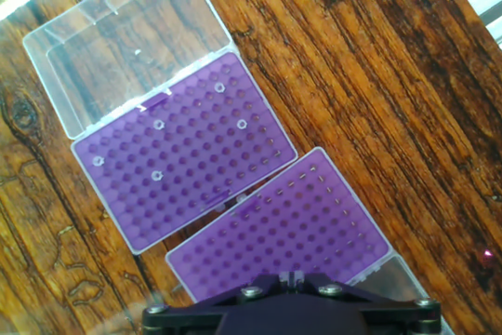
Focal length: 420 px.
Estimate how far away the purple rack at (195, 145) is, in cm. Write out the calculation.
Actual size ≈ 12.1 cm
Opposite edges: (102, 200), (266, 102)
Size in pixels = √((266 - 102)² + (200 - 102)²) = 191 px
Depth = focal length · actual size / size in pixels = 420 · 12.1 / 191 = 26.6 cm
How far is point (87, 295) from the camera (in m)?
0.313
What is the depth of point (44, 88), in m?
0.313
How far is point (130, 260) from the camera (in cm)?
31.3
